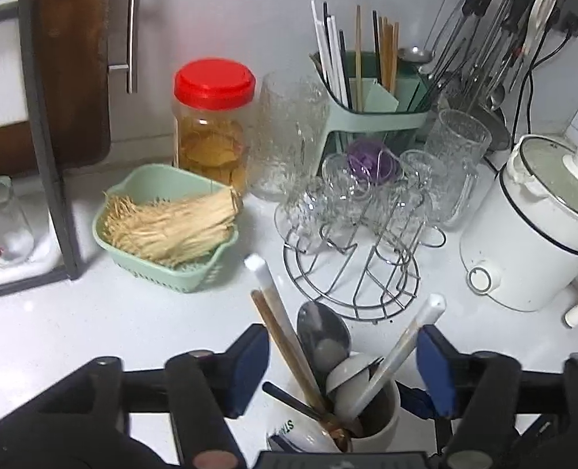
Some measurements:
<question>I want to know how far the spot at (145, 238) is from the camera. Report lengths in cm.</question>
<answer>Close to 42.3 centimeters.</answer>
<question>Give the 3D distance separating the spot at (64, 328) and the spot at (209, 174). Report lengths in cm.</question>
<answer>I get 23.4 centimeters.</answer>
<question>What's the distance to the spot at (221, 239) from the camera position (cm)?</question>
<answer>That's 41.9 centimeters.</answer>
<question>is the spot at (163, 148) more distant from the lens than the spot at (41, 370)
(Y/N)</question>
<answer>Y</answer>
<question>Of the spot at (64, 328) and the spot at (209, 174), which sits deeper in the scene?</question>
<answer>Probably the spot at (209, 174).</answer>
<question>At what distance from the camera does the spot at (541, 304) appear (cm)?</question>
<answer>About 50.6 centimeters from the camera.</answer>
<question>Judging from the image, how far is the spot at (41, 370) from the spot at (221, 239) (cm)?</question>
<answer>Roughly 22.6 centimeters.</answer>
